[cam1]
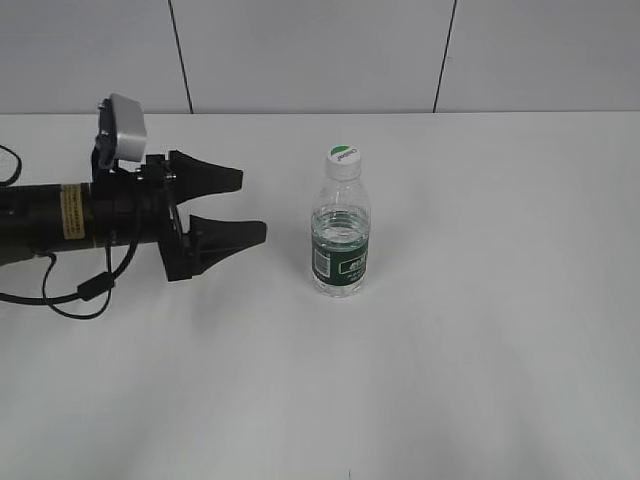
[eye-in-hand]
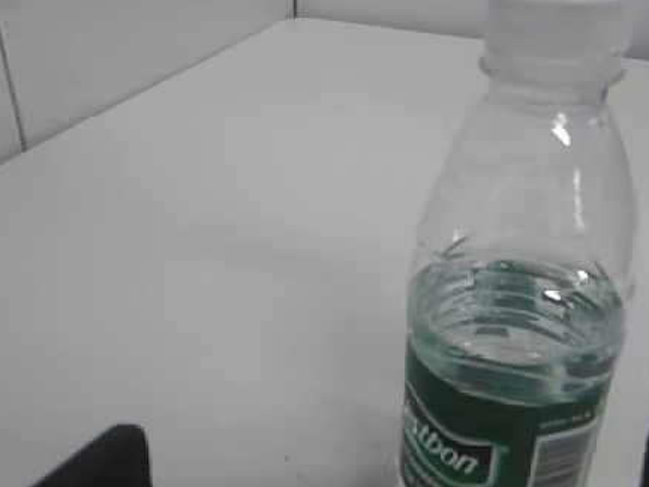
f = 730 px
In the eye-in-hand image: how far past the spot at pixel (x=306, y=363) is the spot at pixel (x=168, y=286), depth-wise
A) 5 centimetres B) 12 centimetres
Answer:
A
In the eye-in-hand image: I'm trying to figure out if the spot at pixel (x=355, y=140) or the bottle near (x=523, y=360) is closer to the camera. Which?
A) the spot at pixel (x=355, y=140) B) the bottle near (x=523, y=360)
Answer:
B
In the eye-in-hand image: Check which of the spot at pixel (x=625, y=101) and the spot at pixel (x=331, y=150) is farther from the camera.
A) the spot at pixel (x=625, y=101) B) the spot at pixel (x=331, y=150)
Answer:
A
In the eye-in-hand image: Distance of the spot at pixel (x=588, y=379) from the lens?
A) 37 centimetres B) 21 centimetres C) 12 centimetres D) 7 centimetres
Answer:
B
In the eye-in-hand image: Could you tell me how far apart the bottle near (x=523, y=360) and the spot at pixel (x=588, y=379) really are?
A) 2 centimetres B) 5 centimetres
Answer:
A
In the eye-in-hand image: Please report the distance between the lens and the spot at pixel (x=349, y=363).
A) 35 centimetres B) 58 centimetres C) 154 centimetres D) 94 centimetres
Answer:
A
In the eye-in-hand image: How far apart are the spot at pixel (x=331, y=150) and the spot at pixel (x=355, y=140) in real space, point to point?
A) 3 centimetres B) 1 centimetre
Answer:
A
